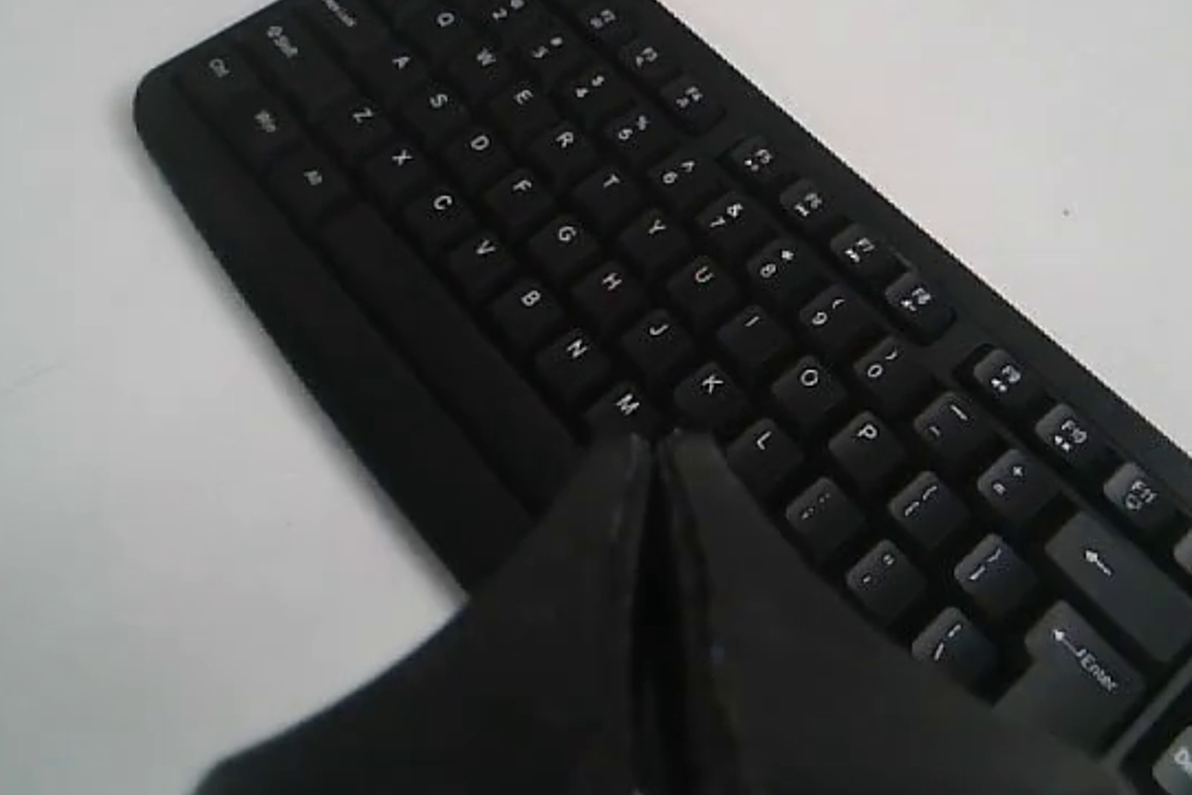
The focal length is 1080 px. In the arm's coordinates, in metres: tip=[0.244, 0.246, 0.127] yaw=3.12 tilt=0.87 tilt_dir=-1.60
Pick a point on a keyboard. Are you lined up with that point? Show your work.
Keyboard: at (518, 225)
Where the gripper would land if lowered straight down: (624, 726)
Error right in the picture ≈ -0.030 m
Error up in the picture ≈ 0.117 m
Picture right, in the arm's axes = (cos(yaw), sin(yaw)) = (cos(3.12), sin(3.12)) = (-1.000, 0.022)
Picture up, in the arm's axes = (-sin(yaw), cos(yaw)) = (-0.022, -1.000)
Move = error right × picture right + error up × picture up = -0.030 × (-1.000, 0.022) + 0.117 × (-0.022, -1.000) = (0.027, -0.118) m
New position = tip + move = (0.244, 0.246) + (0.027, -0.118) = (0.271, 0.128) m
Length of the move = √(0.027² + (-0.118)²) = 0.121 m
Lined up (within 0.02 m)? 0.121 ≥ 0.02, so no
